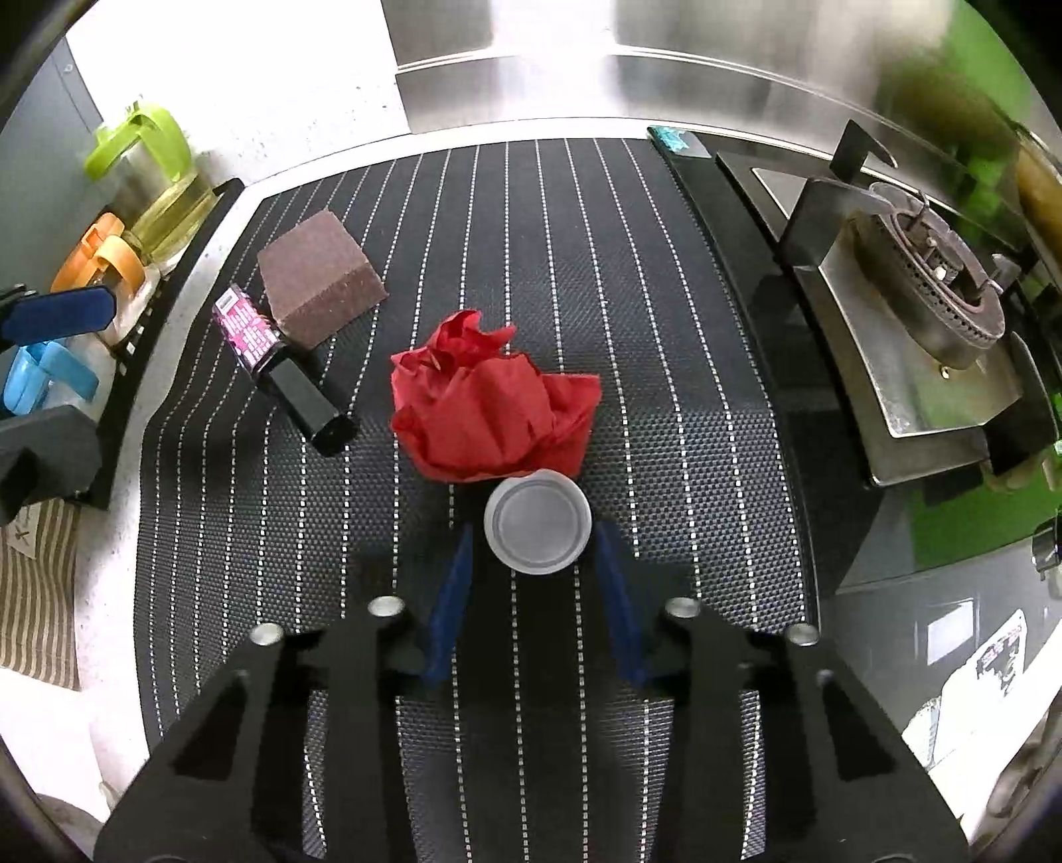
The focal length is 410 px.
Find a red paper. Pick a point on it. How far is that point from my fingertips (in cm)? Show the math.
Where the fingertips would meet: at (533, 543), depth ≈ 12.9 cm
Red paper: at (477, 411), depth ≈ 9.7 cm
Ahead = object depth − fingertip depth = 9.7 − 12.9 = -3.2 cm
Right of the fingertips ≈ -1.4 cm
Down from the fingertips ≈ -4.1 cm
Straight-line distance = √(ahead² + right² + down²) = √((-3.2)² + (-1.4)² + (-4.1)²) = 5.4 cm
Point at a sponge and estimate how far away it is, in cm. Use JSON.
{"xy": [318, 277], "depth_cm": 15.2}
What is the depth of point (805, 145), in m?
0.23
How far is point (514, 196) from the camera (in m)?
0.20
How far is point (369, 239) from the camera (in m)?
0.20
